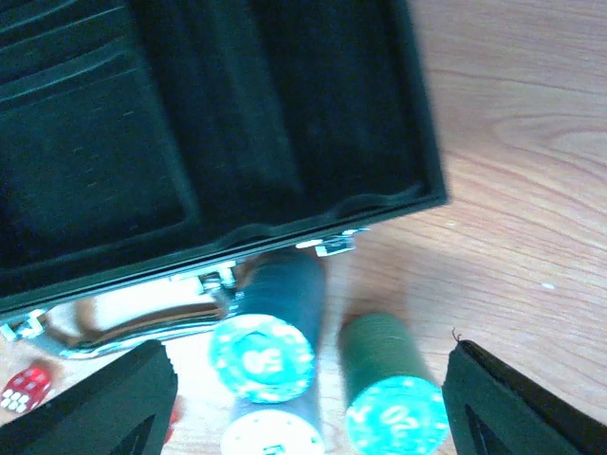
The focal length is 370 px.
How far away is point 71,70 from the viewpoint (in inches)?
6.11

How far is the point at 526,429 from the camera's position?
58mm

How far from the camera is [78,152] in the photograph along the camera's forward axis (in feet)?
0.555

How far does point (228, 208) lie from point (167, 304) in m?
0.070

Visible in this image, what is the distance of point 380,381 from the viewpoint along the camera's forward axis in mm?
131

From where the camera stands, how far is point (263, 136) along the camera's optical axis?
15.2 centimetres

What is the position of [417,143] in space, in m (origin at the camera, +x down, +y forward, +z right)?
(-0.031, 0.138, 0.042)

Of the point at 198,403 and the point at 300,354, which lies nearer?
the point at 300,354

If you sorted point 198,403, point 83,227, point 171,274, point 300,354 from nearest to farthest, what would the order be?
point 300,354 < point 171,274 < point 83,227 < point 198,403

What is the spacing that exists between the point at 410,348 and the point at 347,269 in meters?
0.046

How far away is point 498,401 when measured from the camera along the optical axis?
66mm

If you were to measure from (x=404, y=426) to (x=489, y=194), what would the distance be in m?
0.105

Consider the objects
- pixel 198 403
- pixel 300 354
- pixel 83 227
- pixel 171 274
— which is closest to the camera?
pixel 300 354

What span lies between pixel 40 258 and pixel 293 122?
0.132 metres

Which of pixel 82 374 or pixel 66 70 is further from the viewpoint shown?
pixel 82 374

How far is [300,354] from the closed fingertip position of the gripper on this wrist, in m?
0.033

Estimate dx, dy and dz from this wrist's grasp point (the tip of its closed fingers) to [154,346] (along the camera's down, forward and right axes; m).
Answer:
(-0.007, -0.013, -0.034)

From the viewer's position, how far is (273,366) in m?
0.129

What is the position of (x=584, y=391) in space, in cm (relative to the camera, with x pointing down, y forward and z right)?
(8.5, 19.0, 14.5)

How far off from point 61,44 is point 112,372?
0.481ft

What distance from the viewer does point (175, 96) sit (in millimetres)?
157

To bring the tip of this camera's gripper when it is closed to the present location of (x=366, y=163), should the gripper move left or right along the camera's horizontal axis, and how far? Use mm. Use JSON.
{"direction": "right", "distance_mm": 25}

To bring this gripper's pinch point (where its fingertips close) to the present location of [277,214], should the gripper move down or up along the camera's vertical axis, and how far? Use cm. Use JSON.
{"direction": "up", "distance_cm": 3.9}

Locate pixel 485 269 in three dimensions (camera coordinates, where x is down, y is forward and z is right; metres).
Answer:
(0.021, 0.177, 0.087)

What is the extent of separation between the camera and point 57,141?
0.168m

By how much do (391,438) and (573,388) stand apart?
0.398ft

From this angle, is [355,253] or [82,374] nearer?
[355,253]
